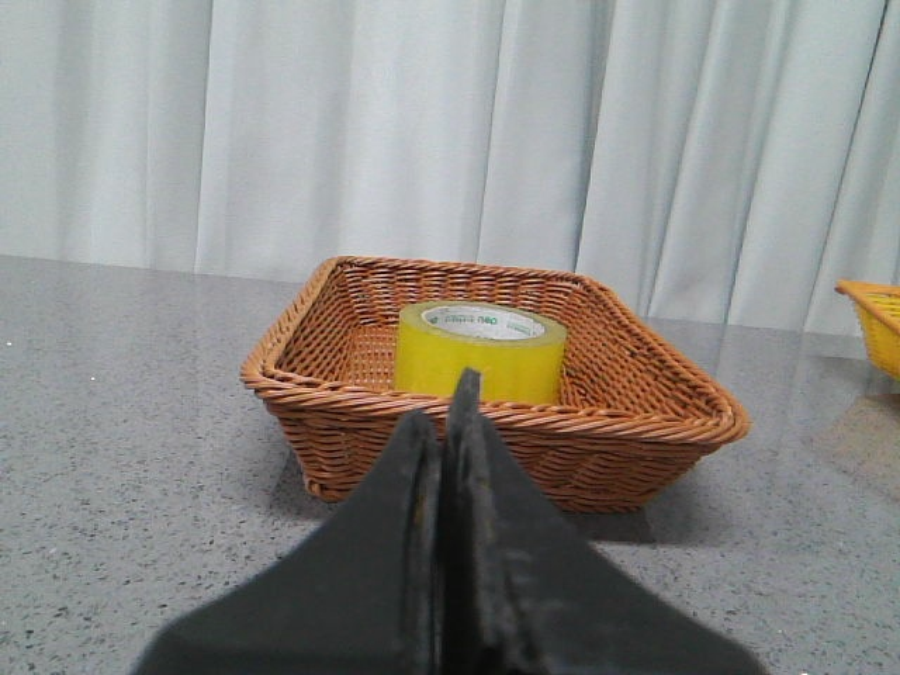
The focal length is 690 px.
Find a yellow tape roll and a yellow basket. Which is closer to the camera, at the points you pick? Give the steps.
Yellow tape roll: pixel (445, 336), depth ≈ 40.7 cm
Yellow basket: pixel (876, 301), depth ≈ 65.1 cm
Comparison: 40.7 < 65.1
Closer to the camera: yellow tape roll
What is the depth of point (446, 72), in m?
0.743
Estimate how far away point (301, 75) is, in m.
0.741
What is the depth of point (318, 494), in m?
0.340
